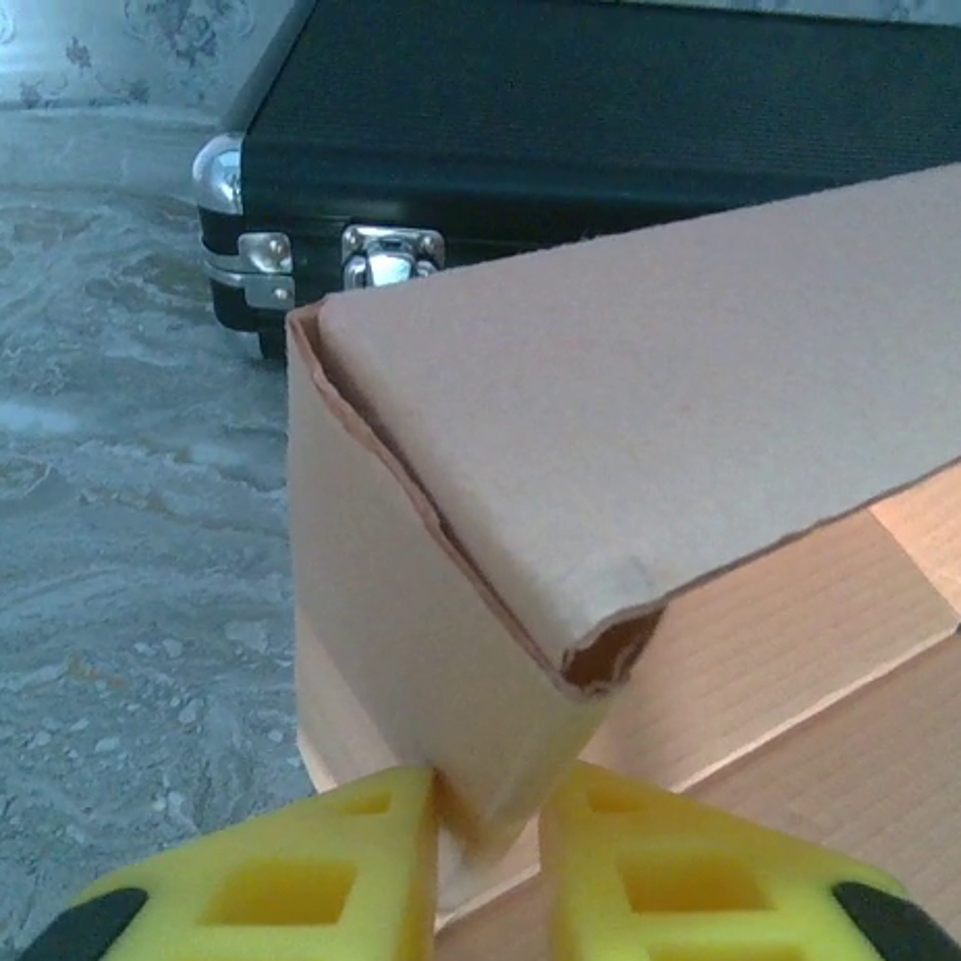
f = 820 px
Give the two-axis move, ignoring depth, that centers the gripper on the box at (723, 457). Use a full sentence. You point straight at the box at (723, 457) after moving 1.9 centimeters right and 4.7 centimeters up.
Give the two-axis move, ignoring depth, that centers the gripper on the metal latch at (382, 258). Use a full sentence. You point straight at the metal latch at (382, 258) after moving 2.6 centimeters left and 3.7 centimeters up.
Give the two-axis move, ignoring depth, that centers the gripper on the black case at (405, 135). Use a full sentence. You point straight at the black case at (405, 135) after moving 2.2 centimeters left and 6.6 centimeters up.
Along the approach direction, how far is the metal latch at (382, 258) past the fingertips? Use a full sentence. The approach-axis offset between the TCP and the metal latch at (382, 258) is 14.6 centimeters.
